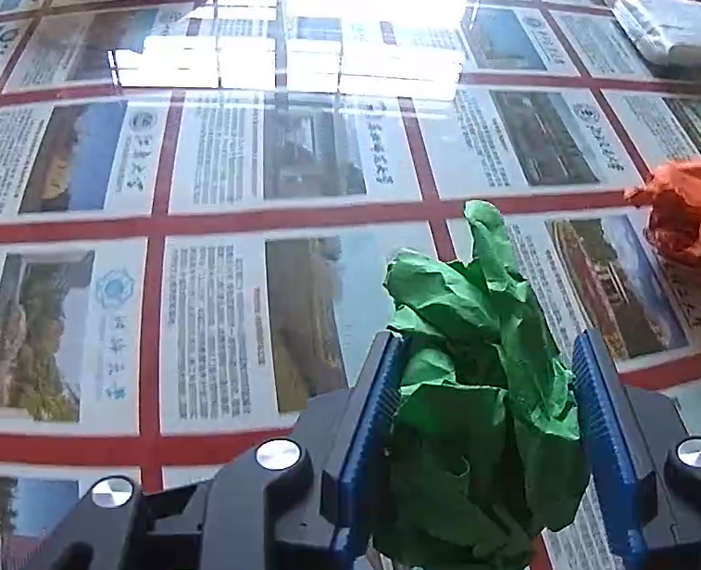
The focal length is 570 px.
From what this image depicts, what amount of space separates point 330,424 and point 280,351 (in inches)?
3.35

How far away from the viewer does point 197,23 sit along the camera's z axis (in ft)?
0.902

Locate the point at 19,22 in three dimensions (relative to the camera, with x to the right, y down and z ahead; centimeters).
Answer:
(-20.9, -14.1, 27.4)

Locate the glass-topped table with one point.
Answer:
(21, 106)

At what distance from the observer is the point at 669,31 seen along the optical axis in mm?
278

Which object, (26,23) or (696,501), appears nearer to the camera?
(696,501)

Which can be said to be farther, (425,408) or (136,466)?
(136,466)

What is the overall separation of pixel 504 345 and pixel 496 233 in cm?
2.6

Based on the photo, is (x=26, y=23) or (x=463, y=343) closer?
(x=463, y=343)

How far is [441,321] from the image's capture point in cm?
11.6

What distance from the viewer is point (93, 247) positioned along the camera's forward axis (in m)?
0.195

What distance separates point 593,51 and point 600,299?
0.177 metres

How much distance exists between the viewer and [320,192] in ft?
0.706

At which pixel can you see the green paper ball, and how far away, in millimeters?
(480,411), 100 millimeters

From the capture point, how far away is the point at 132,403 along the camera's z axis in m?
0.165

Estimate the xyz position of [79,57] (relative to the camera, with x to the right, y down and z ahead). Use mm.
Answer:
(-147, -108, 256)

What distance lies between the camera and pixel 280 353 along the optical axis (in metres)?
0.178

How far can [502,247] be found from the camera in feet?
0.383

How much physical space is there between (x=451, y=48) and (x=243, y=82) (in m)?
0.110
